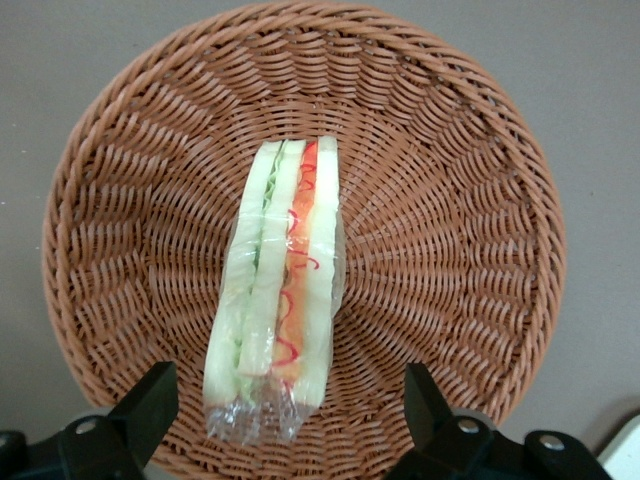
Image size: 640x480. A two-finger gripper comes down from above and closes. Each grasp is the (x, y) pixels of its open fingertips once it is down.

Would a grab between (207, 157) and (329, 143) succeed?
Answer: No

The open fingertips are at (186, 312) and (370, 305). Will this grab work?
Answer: Yes

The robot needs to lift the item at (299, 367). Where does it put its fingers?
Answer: [[203, 299], [353, 289]]

